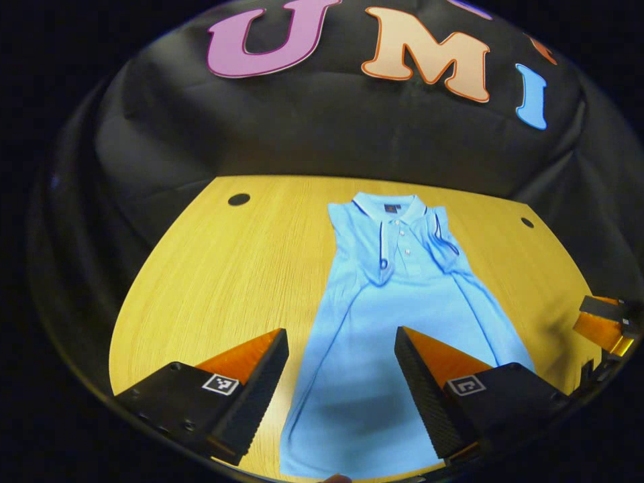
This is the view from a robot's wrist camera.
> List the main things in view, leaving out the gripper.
A polo shirt, a wooden table, a dark cloth and colourful letters
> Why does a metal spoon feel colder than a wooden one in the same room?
Metal conducts heat away from your hand faster than wood does.
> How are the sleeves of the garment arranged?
The sleeves are folded inward over the front of the garment.
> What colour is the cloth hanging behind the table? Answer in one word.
Black
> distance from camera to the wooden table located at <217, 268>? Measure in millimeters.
319 mm
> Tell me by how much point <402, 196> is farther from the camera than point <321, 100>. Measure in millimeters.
103 mm
